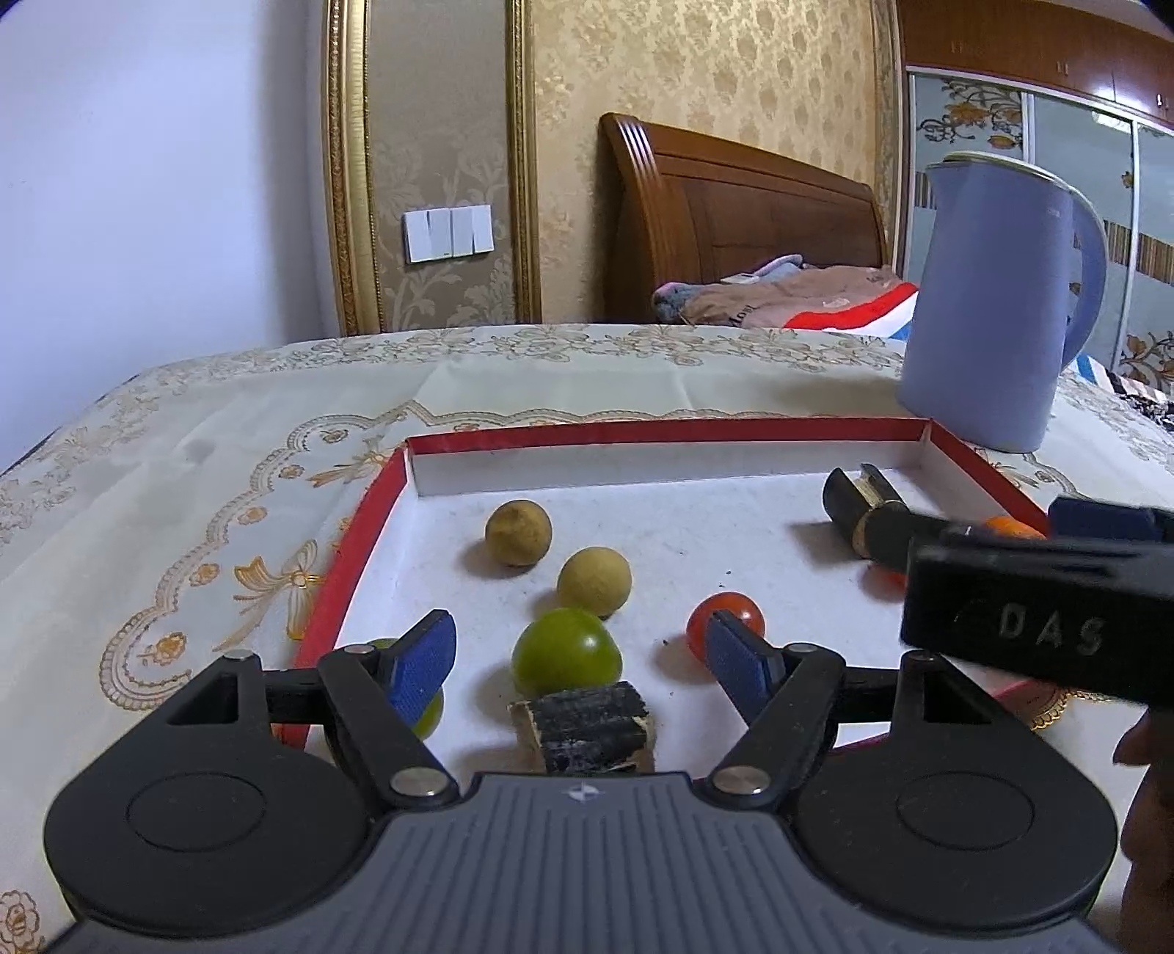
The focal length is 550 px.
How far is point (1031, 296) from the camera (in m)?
0.295
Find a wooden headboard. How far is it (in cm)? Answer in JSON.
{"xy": [706, 210], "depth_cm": 123.6}
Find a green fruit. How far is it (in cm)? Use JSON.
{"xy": [564, 650], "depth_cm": 16.0}
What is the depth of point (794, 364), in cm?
49.7
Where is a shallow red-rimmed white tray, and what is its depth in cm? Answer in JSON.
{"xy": [706, 508], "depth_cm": 27.4}
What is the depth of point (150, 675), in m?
0.169
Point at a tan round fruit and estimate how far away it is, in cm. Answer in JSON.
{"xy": [596, 577], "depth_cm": 20.3}
